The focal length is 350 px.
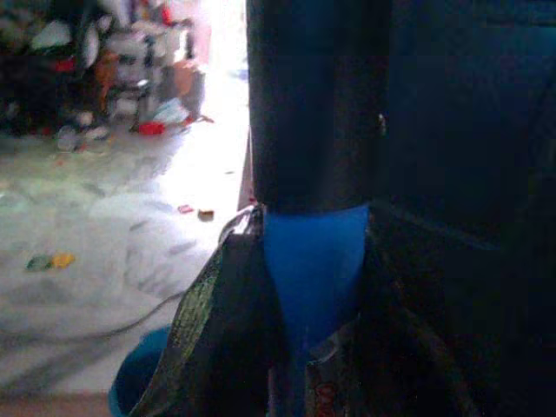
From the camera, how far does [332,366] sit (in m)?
0.072

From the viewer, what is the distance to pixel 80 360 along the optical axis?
0.927 metres

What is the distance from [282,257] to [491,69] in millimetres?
590

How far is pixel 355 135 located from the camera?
0.061 meters

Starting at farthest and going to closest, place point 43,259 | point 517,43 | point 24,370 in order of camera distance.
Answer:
point 43,259
point 24,370
point 517,43

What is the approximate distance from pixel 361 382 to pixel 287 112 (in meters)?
0.054

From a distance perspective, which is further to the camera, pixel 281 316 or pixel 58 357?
pixel 58 357

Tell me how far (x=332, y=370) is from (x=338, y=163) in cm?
4.2

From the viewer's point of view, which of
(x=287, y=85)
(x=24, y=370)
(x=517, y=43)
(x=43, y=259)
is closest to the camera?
(x=287, y=85)

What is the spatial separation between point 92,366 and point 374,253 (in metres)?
1.072

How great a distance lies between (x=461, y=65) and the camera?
0.542 meters

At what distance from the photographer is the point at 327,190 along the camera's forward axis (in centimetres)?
6.2

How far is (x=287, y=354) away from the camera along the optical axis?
0.244 feet

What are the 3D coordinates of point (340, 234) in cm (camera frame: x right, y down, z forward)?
(1.1, 0.6, 6.5)

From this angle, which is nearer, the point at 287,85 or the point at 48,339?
the point at 287,85

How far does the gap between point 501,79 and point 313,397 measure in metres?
0.590

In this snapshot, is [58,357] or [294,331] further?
[58,357]

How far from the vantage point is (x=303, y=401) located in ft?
0.249

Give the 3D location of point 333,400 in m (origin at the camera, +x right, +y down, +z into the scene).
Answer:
(0.011, 0.041, 0.074)

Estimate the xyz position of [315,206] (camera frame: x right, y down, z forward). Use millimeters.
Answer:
(7, 0, 63)

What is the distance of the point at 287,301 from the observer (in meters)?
0.071

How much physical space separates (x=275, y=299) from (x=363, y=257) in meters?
0.020

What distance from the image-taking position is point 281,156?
62 millimetres
